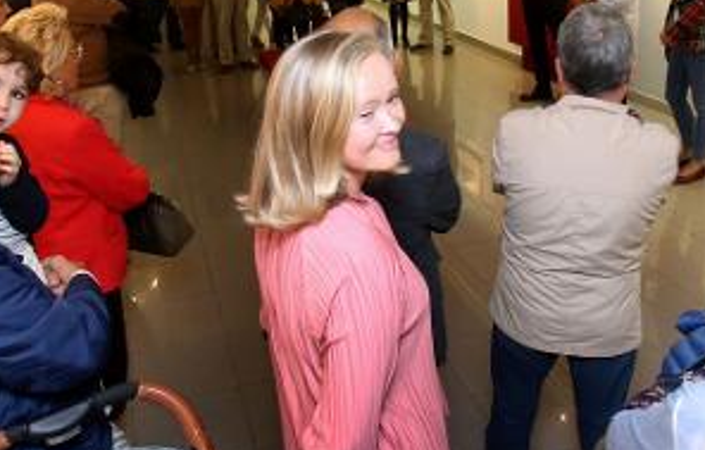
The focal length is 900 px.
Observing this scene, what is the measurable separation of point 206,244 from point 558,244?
3261 millimetres

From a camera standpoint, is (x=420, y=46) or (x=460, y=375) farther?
(x=420, y=46)

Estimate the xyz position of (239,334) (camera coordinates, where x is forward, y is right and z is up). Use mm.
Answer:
(4177, -506, -494)

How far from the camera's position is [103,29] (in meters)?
4.39

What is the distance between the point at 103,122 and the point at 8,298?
10.6 ft

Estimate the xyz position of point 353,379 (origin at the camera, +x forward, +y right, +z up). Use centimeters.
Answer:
(141, 0, -24)

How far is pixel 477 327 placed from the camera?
4.08 m

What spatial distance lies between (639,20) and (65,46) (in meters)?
5.78

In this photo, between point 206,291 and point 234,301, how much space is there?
20cm

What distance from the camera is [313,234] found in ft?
4.83

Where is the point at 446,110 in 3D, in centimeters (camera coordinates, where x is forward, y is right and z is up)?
(776, 83, 100)

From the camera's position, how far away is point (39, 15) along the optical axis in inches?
112

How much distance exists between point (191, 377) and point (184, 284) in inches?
38.8

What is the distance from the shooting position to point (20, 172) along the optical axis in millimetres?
2173

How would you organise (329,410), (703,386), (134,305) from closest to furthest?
(703,386) < (329,410) < (134,305)

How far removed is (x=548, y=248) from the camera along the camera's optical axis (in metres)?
2.29

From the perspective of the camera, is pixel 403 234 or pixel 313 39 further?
pixel 403 234

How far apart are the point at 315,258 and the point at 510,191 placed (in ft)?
3.28

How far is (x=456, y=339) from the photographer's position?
13.1ft

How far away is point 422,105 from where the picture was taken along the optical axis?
26.1 ft

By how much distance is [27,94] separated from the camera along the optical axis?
2.45 metres

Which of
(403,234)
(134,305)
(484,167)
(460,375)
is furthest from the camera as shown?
(484,167)

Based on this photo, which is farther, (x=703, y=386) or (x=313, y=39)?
(x=313, y=39)
